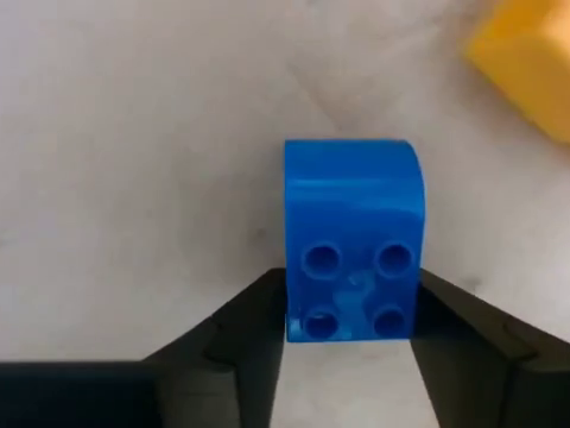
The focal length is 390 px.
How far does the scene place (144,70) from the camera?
0.299ft

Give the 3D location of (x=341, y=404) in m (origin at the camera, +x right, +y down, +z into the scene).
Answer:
(0.018, 0.061, 0.122)

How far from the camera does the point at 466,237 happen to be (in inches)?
4.31

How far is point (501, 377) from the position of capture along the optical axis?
0.190 feet

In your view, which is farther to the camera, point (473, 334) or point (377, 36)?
point (377, 36)

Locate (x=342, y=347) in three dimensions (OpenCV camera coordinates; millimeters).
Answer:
(18, 41, 116)

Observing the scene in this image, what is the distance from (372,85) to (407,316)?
5.7 centimetres

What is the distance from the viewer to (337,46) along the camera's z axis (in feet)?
0.305

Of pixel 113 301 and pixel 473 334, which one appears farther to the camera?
pixel 113 301

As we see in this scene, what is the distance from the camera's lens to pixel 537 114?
0.089m

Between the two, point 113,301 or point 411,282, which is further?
point 113,301

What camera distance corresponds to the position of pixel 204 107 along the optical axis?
94 millimetres

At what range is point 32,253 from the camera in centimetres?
10.1

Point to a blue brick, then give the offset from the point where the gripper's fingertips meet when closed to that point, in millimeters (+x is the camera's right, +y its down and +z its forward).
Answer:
(352, 239), offset (-2, -14, -26)

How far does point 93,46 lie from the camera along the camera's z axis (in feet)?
0.292

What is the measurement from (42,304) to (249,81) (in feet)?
0.263

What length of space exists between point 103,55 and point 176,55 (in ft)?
0.053

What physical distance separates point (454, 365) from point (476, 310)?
12 mm
